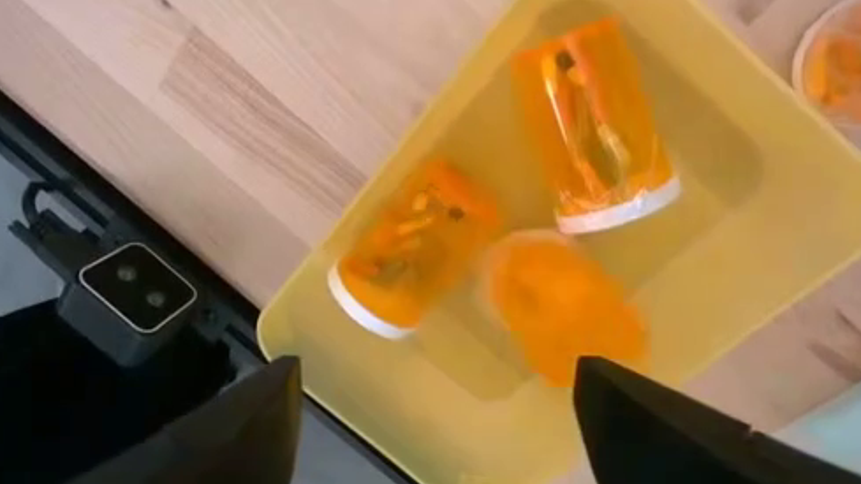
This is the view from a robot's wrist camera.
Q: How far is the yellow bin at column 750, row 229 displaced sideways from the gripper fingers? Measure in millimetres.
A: 134 mm to the right
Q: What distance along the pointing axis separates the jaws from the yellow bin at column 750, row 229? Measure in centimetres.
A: 12.9 cm
